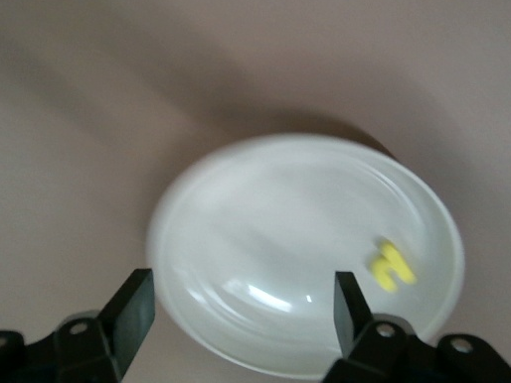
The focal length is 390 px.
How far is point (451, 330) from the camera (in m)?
0.290
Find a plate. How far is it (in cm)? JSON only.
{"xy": [253, 233], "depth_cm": 26.2}
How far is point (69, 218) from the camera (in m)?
0.277
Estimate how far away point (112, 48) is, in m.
0.224
